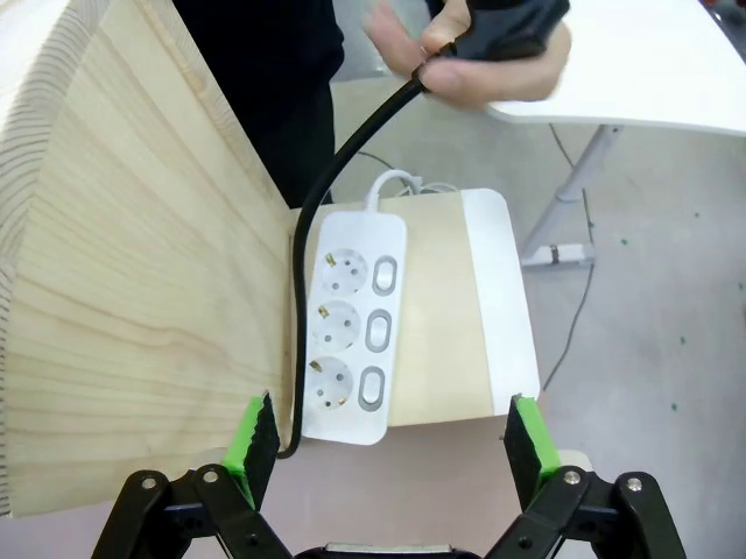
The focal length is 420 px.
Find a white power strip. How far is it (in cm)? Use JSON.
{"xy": [358, 264], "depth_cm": 32.4}
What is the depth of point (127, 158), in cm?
13.2
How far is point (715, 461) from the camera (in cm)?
107.5
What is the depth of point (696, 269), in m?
1.289
